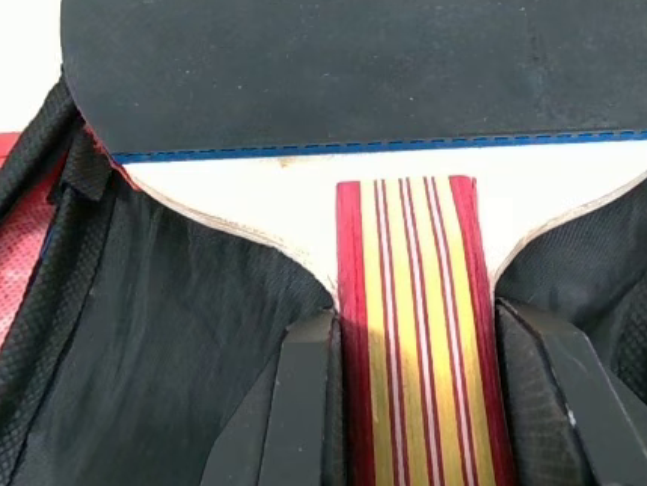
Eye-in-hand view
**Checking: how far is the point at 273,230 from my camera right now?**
The camera sees the point at 273,230 at a depth of 0.104 m.

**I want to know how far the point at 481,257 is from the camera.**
Relative to the camera, the point at 481,257 sits at a depth of 0.095 m.

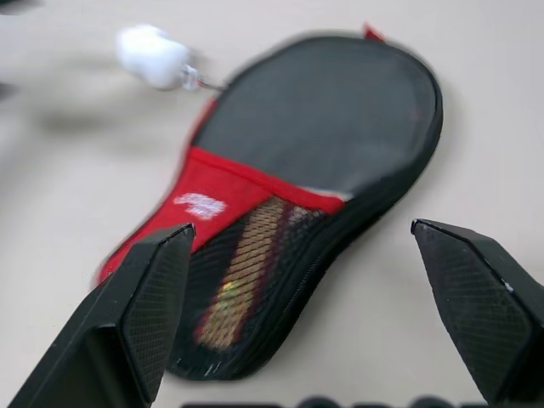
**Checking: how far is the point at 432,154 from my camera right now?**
The camera sees the point at 432,154 at a depth of 0.224 m.

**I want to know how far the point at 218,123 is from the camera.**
Relative to the camera, the point at 218,123 sits at a depth of 0.278 m.

